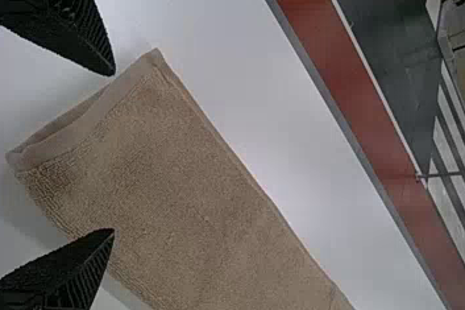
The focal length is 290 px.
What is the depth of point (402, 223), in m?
2.696
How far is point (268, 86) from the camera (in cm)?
39.5
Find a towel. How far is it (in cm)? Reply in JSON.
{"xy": [131, 168], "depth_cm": 24.9}
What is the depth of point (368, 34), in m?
2.890
